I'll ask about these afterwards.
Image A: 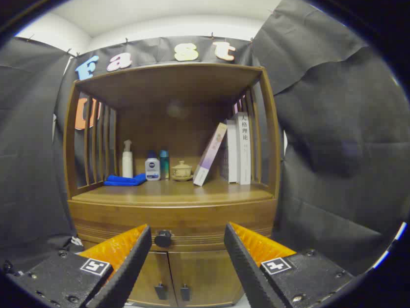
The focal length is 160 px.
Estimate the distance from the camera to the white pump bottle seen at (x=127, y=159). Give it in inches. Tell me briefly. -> 23.6 inches or so.
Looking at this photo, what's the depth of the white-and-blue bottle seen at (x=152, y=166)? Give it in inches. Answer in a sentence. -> That's 24.1 inches.
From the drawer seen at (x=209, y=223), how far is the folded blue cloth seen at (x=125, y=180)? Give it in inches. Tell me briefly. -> Straight line: 13.8 inches.
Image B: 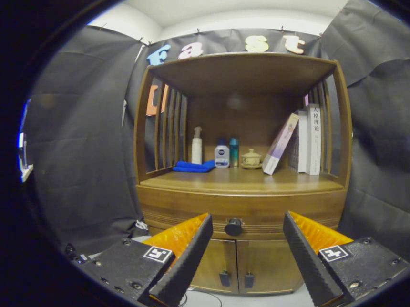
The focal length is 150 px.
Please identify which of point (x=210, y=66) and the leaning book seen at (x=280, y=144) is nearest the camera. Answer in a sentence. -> I'd say point (x=210, y=66).
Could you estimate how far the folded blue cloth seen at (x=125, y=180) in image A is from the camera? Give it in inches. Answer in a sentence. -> I'd estimate 19.8 inches.
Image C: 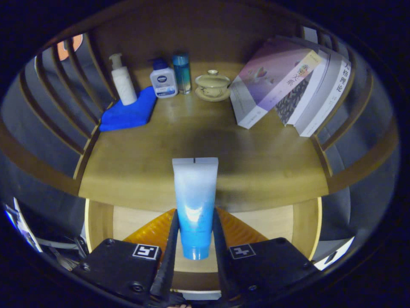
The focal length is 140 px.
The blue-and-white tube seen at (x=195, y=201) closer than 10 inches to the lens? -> Yes.
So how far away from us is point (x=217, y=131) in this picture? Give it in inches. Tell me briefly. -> 10.6 inches from the camera.
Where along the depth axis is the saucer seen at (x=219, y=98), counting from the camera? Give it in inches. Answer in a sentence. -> It's 12.0 inches away.
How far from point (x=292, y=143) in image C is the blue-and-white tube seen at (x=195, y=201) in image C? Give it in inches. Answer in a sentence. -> It's about 9.8 inches.
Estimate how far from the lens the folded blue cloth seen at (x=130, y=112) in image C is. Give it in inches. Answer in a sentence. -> That's 11.0 inches.
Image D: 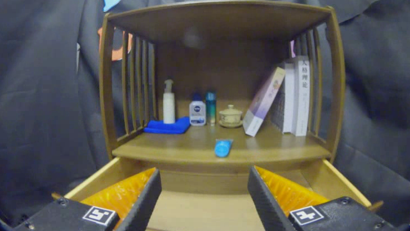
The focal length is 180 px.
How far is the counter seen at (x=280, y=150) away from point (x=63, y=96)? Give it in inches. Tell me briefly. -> Just about 47.9 inches.
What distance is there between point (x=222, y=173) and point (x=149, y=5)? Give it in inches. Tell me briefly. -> Best guess: 48.2 inches.
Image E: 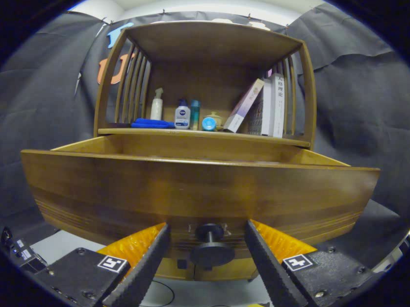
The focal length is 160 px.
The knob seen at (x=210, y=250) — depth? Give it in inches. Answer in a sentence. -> It's 4.0 inches away.
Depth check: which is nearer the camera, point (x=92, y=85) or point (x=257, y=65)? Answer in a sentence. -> Point (x=257, y=65) is nearer.
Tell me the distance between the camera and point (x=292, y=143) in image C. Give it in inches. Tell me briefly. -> Somewhere near 9.9 inches.
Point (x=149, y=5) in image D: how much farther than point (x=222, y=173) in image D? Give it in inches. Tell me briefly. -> Looks like 18.3 inches.
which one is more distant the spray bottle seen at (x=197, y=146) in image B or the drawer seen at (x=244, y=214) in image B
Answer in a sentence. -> The spray bottle is more distant.
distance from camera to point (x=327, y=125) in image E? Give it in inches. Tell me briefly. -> Maybe 27.9 inches.
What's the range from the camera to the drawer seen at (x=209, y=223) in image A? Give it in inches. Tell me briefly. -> 12.6 inches from the camera.
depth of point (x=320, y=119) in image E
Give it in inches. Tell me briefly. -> Approximately 30.1 inches.
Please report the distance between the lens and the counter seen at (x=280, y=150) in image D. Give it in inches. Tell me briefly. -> 15.6 inches.
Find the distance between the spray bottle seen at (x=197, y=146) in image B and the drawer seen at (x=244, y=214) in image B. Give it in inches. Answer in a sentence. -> It's about 16.4 inches.
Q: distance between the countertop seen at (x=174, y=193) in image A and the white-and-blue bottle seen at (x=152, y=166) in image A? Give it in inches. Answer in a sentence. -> I get 9.9 inches.
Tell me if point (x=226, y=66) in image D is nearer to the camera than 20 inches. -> No.
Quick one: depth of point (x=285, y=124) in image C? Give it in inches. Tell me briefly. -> About 10.8 inches.
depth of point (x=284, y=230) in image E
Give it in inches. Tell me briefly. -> 5.7 inches, roughly.
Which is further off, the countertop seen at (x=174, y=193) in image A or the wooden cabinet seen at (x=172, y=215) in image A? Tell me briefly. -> Probably the countertop.
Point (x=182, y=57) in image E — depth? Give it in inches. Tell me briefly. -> Somewhere near 21.6 inches.
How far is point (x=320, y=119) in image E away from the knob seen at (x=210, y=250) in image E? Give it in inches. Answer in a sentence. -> That's roughly 40.5 inches.
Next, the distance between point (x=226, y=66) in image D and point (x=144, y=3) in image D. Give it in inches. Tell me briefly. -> Close to 35.3 inches.
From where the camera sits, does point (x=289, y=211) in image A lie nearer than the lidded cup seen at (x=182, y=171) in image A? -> No.
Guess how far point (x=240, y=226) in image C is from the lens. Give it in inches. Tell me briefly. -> 3.9 inches.
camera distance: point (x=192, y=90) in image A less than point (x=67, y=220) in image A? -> Yes.
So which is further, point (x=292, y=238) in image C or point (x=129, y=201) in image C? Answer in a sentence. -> Point (x=292, y=238) in image C is deeper.
